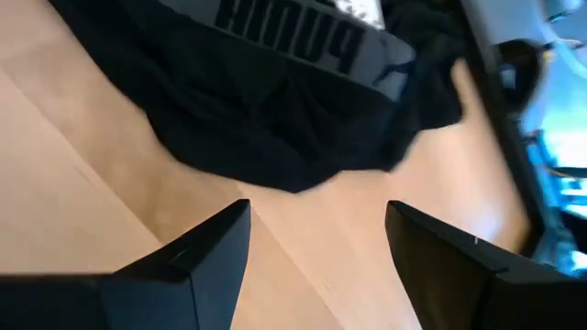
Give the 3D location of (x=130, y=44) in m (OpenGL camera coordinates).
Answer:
(-0.074, 0.056, -0.135)

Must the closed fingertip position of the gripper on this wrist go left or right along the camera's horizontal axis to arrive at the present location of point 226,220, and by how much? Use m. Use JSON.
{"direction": "left", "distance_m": 0.030}

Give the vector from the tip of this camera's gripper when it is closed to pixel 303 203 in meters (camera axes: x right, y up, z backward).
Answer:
(-0.003, -0.007, -0.087)

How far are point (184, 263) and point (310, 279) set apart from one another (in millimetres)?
150

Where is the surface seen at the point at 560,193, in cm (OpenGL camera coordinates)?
(32.9, -3.5, -36.1)

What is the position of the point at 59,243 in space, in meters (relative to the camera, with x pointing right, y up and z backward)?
(-0.106, -0.035, -0.133)

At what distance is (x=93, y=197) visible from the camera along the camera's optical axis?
0.459ft

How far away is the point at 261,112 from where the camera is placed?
0.513 feet

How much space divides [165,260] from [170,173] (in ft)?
0.335

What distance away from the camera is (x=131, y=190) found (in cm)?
14.8

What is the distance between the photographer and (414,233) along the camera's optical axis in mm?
86

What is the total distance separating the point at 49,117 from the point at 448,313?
16.9 cm

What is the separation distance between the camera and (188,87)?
0.147 meters

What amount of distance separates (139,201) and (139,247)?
0.023 m

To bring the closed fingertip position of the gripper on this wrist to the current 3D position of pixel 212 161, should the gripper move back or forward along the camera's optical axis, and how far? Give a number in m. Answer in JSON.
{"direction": "forward", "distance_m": 0.050}

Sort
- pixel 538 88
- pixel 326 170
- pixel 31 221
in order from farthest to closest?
1. pixel 538 88
2. pixel 326 170
3. pixel 31 221

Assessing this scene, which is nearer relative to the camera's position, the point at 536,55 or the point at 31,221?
the point at 31,221

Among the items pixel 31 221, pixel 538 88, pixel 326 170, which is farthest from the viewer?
pixel 538 88

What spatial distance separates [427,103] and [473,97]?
0.287 ft

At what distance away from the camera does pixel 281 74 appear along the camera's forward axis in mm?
155

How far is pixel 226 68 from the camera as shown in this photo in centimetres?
14.9

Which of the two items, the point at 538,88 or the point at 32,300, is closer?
the point at 32,300

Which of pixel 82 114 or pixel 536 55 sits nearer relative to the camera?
pixel 82 114

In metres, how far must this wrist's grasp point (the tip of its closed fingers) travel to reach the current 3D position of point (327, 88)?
0.079

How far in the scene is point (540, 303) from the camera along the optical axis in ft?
0.158

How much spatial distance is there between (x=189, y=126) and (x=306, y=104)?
6.2cm

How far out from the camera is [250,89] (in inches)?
5.99
